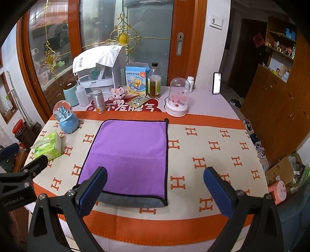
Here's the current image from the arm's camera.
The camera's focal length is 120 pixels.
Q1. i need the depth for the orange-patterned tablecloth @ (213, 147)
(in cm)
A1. roughly 43.6 cm

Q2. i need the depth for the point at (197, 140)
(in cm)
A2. roughly 45.8 cm

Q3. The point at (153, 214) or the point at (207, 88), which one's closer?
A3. the point at (153, 214)

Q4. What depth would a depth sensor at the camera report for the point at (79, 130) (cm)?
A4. roughly 46.9 cm

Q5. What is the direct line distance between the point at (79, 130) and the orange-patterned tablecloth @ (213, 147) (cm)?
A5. roughly 59.2 cm

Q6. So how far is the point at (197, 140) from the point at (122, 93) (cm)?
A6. roughly 43.6 cm

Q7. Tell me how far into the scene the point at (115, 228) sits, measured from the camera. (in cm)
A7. roughly 23.7 cm

